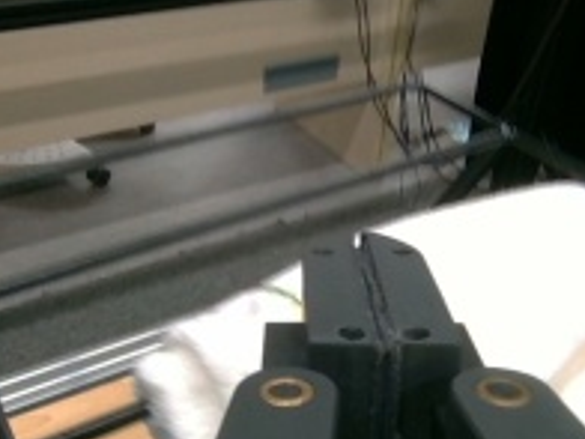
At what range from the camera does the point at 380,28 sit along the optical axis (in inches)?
64.20

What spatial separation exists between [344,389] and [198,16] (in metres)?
1.407

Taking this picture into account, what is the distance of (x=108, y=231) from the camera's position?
1648mm

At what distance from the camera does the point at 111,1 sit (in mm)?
945

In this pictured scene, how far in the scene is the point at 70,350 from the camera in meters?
1.333

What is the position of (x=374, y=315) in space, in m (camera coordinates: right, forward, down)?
(0.011, 0.085, 0.013)

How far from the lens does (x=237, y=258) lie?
1.619 metres

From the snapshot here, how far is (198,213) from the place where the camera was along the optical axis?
1.733 meters

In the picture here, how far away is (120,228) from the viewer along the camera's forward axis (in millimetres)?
1666

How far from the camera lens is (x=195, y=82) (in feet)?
4.836

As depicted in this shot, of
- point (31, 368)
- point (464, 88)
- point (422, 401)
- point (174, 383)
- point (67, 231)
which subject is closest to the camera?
point (422, 401)

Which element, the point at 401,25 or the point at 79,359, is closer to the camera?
the point at 79,359

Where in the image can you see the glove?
(553, 264)

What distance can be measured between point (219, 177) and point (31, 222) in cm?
52.9

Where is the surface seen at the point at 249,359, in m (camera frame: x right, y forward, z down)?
(-0.007, 0.110, 0.024)

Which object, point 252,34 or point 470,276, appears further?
point 252,34

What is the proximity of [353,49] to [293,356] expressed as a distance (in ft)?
5.367
